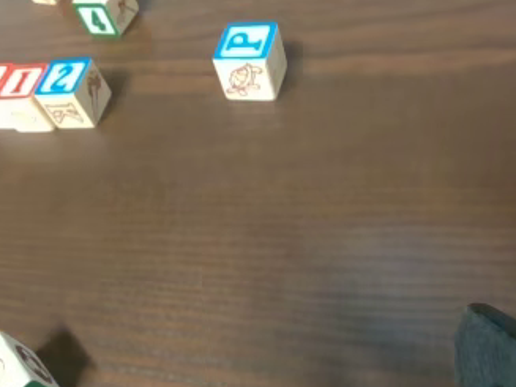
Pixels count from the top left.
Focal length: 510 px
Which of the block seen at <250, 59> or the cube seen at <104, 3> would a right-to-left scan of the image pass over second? The cube.
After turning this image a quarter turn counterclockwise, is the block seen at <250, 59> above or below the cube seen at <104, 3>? Above.
